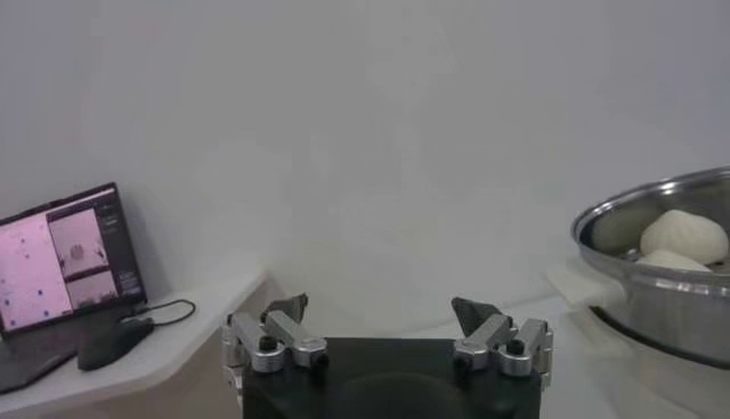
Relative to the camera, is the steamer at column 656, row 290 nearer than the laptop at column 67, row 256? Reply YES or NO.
YES
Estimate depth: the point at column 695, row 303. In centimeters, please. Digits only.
26.4
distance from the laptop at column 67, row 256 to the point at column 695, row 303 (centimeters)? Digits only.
98.3
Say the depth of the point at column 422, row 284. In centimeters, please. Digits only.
72.3
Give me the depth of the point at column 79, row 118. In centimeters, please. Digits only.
74.8
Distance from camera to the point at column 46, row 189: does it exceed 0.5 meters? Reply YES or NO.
YES
